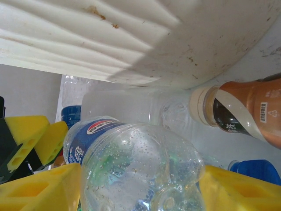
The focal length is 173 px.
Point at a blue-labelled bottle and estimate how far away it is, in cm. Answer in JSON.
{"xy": [132, 154], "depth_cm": 8.6}
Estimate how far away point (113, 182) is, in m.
0.081
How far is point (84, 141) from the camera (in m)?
0.108
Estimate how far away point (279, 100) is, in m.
0.084
